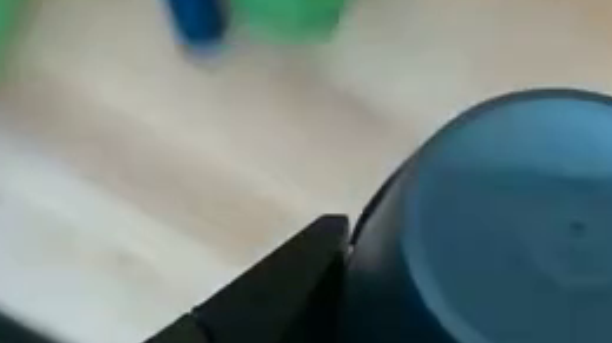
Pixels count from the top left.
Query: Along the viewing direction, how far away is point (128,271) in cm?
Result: about 24.9 cm
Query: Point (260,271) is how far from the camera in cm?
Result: about 9.0 cm
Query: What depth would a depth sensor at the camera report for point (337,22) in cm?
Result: about 16.3 cm
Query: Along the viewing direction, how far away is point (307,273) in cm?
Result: about 8.8 cm
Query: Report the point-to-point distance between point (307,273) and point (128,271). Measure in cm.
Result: about 17.0 cm
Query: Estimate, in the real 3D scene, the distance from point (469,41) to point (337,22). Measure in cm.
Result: about 3.1 cm
